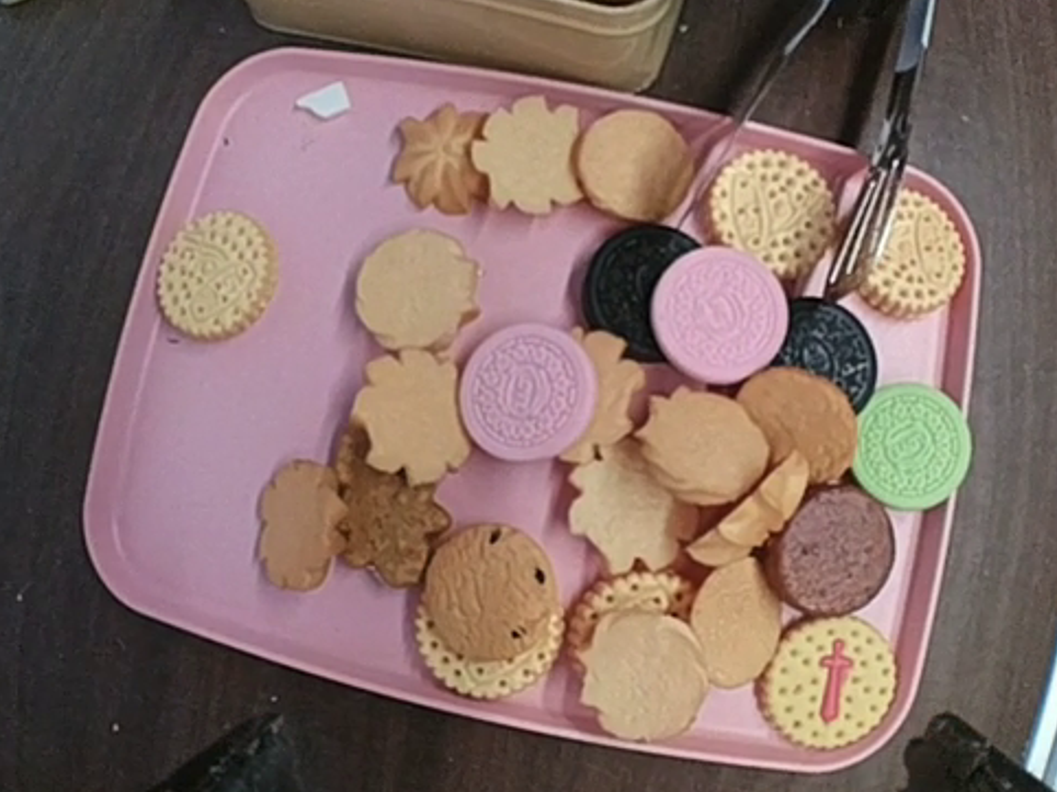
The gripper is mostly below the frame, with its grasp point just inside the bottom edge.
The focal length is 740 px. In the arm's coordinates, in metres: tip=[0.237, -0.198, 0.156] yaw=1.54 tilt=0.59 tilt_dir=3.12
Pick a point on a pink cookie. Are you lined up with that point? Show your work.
Pink cookie: at (720, 312)
Spot straight below the gripper: (603, 628)
Offset right in the image ≈ 0.036 m
Offset up in the image ≈ 0.098 m
Image right, in the arm's axes = (cos(yaw), sin(yaw)) = (cos(1.54), sin(1.54)) = (0.031, 1.000)
Image up, in the arm's axes = (-sin(yaw), cos(yaw)) = (-1.000, 0.031)
Move = offset right × image right + offset up × image up = 0.036 × (0.031, 1.000) + 0.098 × (-1.000, 0.031) = (-0.097, 0.039) m
Target = tip + move = (0.237, -0.198) + (-0.097, 0.039) = (0.140, -0.159) m
Distance to move = √((-0.097)² + 0.039²) = 0.105 m
Lined up (within 0.02 m)? 0.105 ≥ 0.02, so no
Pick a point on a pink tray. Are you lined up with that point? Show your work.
Pink tray: at (205, 417)
Spot straight below the gripper: (603, 628)
Offset right in the image ≈ -0.145 m
Offset up in the image ≈ 0.064 m
Image right, in the arm's axes = (cos(yaw), sin(yaw)) = (cos(1.54), sin(1.54)) = (0.031, 1.000)
Image up, in the arm's axes = (-sin(yaw), cos(yaw)) = (-1.000, 0.031)
Move = offset right × image right + offset up × image up = -0.145 × (0.031, 1.000) + 0.064 × (-1.000, 0.031) = (-0.068, -0.143) m
Target = tip + move = (0.237, -0.198) + (-0.068, -0.143) = (0.169, -0.341) m
Distance to move = √((-0.068)² + (-0.143)²) = 0.158 m
Lined up (within 0.02 m)? 0.158 ≥ 0.02, so no
